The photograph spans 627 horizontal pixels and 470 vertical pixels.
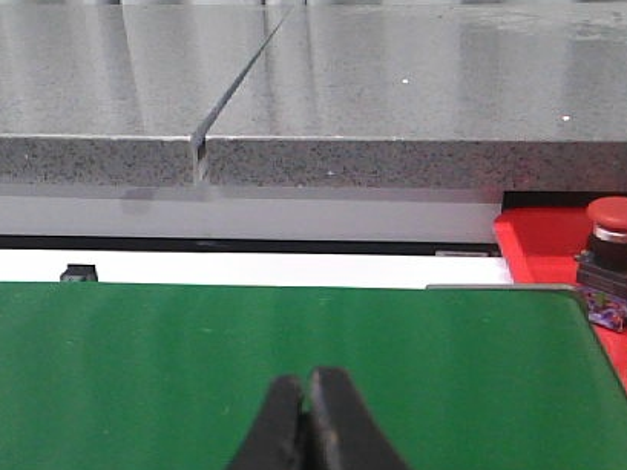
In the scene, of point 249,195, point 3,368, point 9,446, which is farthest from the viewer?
point 249,195

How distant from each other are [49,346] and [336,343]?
13.0 cm

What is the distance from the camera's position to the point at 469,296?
378 mm

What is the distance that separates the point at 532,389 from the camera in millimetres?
313

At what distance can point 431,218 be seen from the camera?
56.4 centimetres

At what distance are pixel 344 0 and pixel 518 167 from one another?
0.669 metres

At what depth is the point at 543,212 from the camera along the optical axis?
54.8 centimetres

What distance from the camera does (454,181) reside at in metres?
0.535

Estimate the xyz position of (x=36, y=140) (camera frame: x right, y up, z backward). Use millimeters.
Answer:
(-199, 68, -540)

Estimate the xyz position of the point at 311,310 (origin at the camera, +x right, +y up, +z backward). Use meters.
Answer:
(-0.001, -0.037, -0.368)

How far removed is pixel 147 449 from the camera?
0.280 m

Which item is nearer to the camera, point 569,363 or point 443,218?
point 569,363

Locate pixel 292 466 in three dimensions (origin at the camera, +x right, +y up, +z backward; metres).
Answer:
(-0.002, -0.026, -0.086)

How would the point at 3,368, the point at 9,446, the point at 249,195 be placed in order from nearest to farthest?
1. the point at 9,446
2. the point at 3,368
3. the point at 249,195

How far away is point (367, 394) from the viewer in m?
0.310

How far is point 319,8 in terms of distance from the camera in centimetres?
104.9

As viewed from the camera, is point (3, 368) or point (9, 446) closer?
point (9, 446)

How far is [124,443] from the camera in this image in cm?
28.3

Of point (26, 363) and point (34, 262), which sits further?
point (34, 262)

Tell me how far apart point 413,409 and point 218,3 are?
36.68 inches

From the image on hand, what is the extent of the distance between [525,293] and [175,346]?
174 mm

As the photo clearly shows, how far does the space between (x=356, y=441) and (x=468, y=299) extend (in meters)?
0.296

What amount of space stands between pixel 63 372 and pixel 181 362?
0.050m
